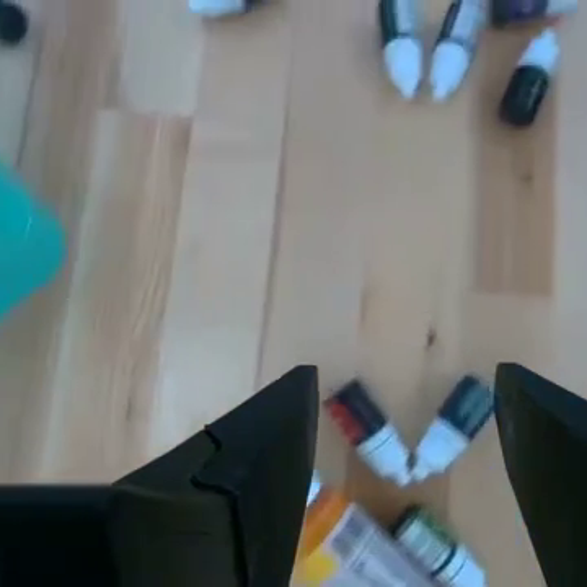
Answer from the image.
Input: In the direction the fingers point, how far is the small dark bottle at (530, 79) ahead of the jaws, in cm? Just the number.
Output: 17
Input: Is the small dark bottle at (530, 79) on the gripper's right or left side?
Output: right
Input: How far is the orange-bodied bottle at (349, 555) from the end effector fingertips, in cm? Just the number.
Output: 12
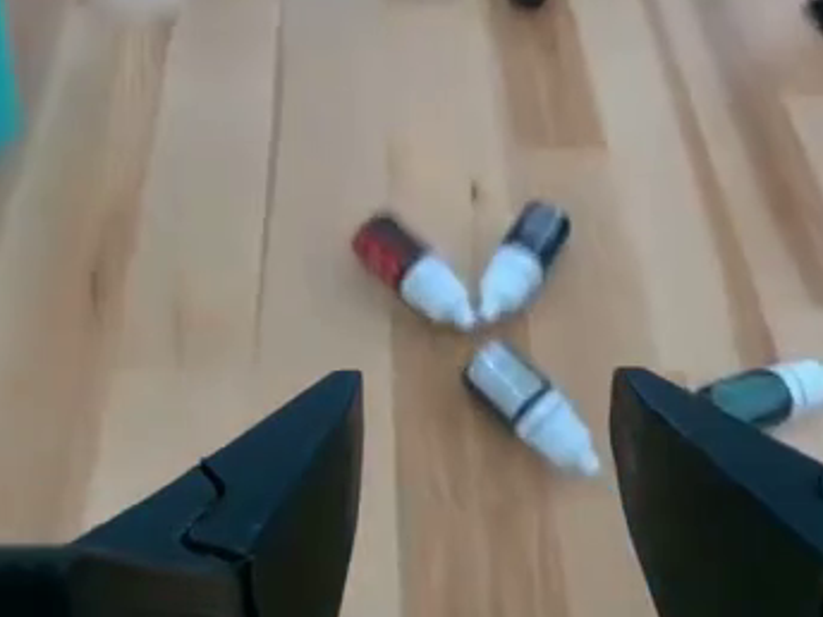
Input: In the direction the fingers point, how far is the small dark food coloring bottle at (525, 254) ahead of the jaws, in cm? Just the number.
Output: 15
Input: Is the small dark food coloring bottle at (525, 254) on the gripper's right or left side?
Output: right
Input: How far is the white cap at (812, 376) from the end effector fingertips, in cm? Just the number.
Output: 18
